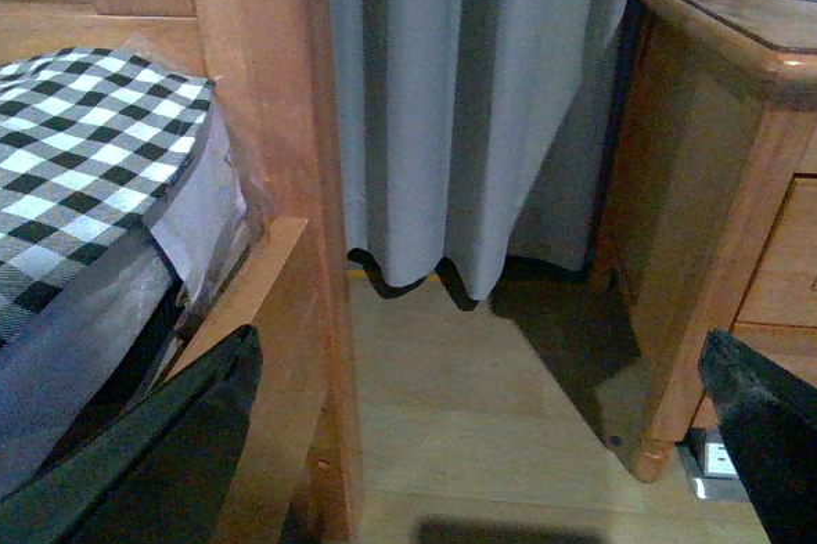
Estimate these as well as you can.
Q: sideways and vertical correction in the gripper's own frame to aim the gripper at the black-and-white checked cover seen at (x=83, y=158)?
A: Left by 0.163m, then down by 0.024m
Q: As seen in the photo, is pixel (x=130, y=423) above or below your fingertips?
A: Below
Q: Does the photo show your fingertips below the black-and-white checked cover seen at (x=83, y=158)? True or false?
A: True
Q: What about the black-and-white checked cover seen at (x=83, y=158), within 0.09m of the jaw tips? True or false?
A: False
